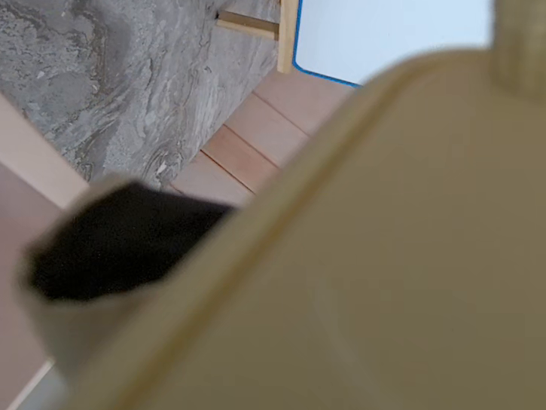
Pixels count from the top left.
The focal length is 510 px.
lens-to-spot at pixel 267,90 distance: 81 centimetres
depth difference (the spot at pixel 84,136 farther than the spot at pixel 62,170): 29 centimetres
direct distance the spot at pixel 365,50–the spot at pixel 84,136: 26 centimetres
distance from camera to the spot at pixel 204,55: 55 centimetres
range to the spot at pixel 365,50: 47 centimetres
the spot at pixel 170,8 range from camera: 44 centimetres
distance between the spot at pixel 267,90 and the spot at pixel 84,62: 45 centimetres
